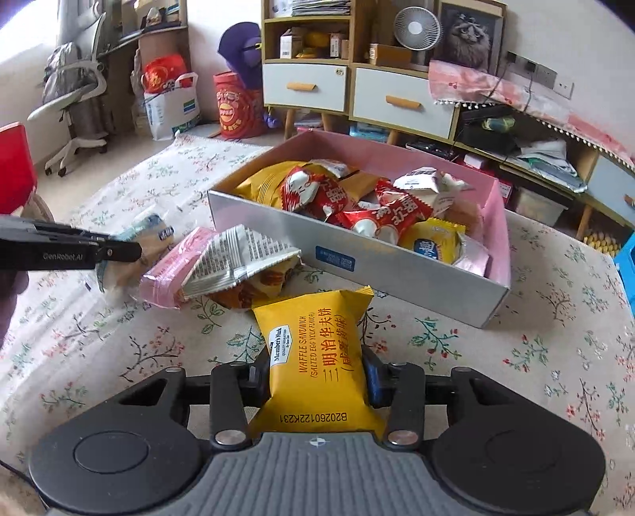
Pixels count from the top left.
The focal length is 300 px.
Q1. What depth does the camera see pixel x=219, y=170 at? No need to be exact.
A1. 38 cm

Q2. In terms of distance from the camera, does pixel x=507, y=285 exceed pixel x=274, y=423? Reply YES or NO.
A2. YES

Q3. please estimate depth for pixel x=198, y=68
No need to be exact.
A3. 134 cm

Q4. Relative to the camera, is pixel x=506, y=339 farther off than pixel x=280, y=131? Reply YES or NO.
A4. NO

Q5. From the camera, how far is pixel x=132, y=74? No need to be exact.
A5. 117 cm

